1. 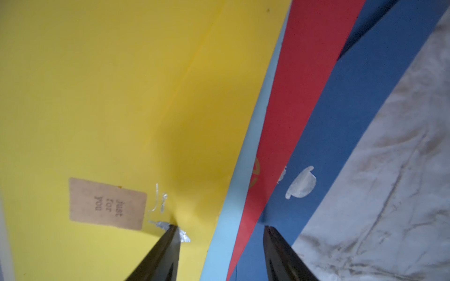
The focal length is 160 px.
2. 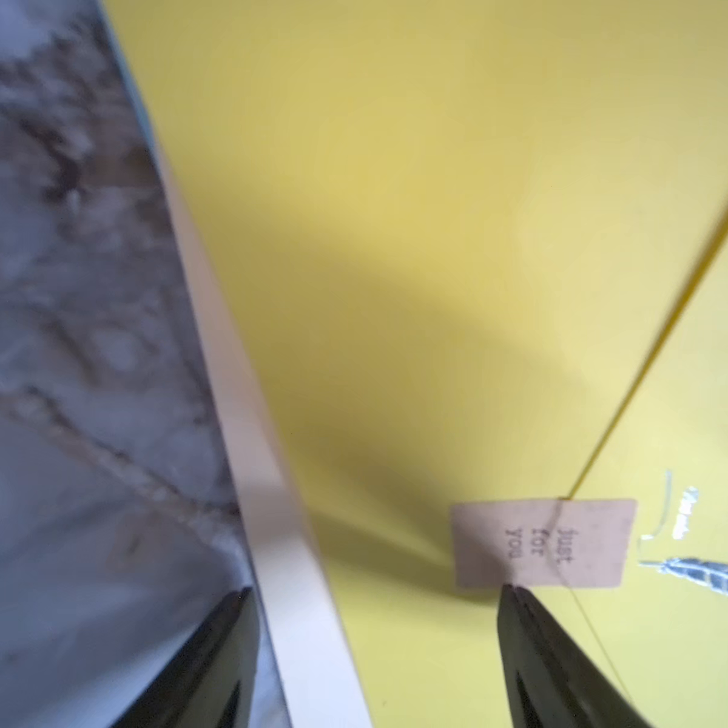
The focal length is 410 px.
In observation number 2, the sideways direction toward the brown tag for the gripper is right.
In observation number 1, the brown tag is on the left.
